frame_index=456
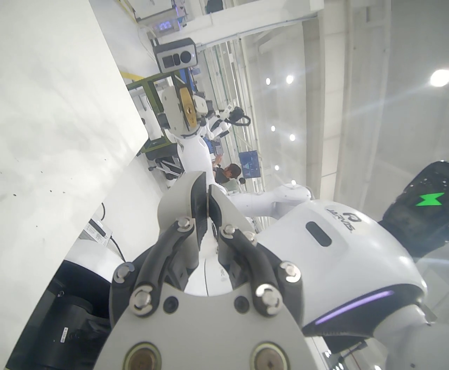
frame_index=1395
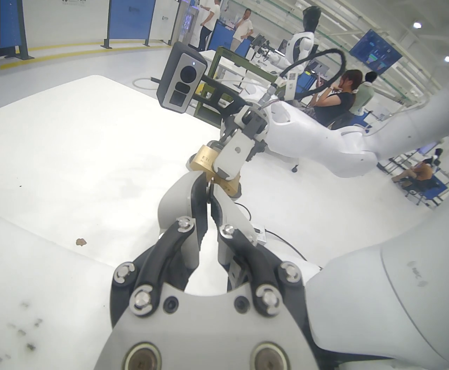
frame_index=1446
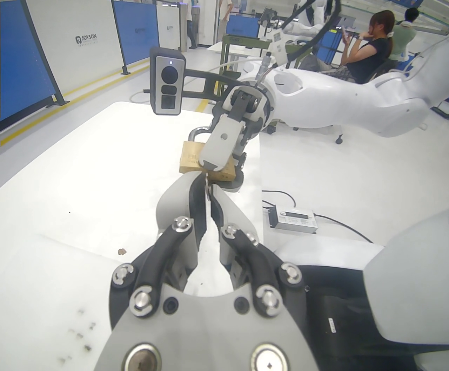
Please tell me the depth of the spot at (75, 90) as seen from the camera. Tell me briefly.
Roughly 2.14 meters.

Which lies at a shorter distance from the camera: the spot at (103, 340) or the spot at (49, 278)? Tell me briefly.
the spot at (103, 340)

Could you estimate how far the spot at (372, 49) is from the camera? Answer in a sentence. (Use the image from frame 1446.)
I'd say 1.30 meters.

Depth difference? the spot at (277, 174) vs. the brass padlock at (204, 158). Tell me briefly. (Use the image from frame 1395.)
1.82 meters farther.

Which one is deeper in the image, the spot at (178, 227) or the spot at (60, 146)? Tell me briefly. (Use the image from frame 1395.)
Probably the spot at (60, 146).

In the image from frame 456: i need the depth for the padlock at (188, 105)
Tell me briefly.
0.20 meters.

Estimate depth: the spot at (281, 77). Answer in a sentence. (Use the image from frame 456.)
The camera is 4.06 meters from the spot at (281, 77).

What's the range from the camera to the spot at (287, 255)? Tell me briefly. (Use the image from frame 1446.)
About 0.59 meters.

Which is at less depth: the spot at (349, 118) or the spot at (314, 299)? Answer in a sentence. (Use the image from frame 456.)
The spot at (314, 299) is nearer the lens.

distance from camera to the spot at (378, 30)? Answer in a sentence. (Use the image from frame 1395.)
The depth is 3.32 meters.

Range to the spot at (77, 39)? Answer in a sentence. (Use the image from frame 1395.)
That's 2.09 meters.

